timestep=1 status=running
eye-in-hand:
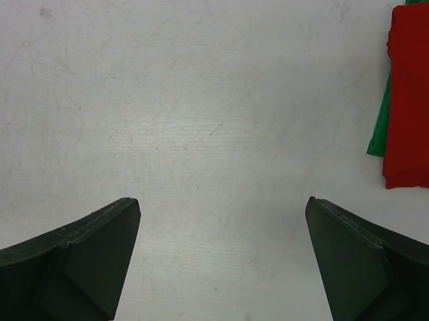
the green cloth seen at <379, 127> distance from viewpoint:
345 mm
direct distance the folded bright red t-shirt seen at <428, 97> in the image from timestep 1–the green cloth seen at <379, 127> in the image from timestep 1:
61 mm
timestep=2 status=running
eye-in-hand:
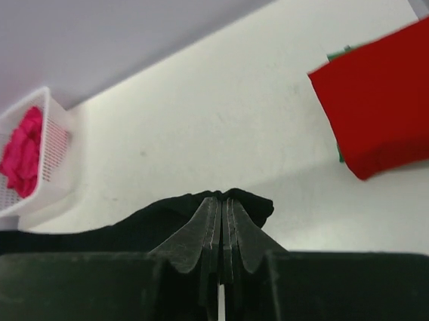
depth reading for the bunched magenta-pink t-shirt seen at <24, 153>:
882 mm
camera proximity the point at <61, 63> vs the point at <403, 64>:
The point at <403, 64>
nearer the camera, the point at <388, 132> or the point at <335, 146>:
The point at <388, 132>
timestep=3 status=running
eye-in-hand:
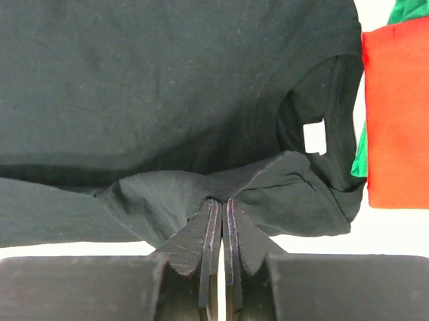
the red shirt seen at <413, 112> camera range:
225 mm
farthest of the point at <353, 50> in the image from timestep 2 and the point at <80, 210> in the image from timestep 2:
The point at <80, 210> in the image from timestep 2
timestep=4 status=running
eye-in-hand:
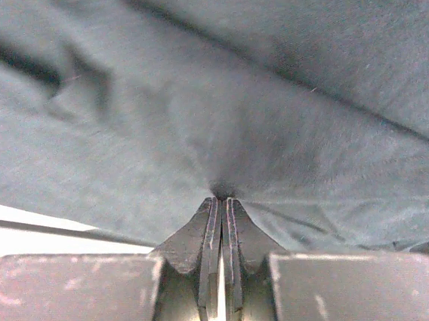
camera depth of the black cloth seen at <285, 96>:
120 mm
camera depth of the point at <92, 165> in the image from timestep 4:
153 mm
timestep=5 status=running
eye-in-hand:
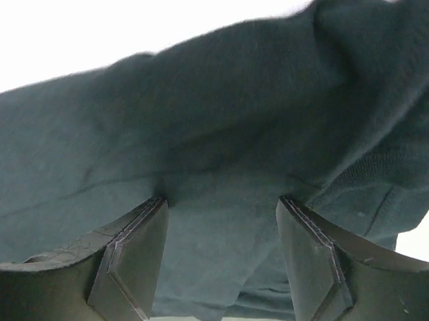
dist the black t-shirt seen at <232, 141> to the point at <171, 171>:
33 mm
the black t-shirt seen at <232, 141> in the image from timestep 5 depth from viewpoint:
123 mm
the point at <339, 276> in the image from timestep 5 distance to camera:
77 mm
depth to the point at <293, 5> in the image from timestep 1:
364 mm
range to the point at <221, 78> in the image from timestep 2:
682 mm
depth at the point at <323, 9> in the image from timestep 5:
85 mm
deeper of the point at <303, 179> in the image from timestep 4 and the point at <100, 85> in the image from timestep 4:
The point at <303, 179> in the image from timestep 4
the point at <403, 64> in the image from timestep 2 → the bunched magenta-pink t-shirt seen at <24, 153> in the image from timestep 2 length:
959 mm
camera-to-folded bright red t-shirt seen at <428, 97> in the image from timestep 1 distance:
294 mm
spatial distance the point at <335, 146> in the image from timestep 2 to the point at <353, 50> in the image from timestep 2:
157 mm
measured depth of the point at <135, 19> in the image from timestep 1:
383 mm
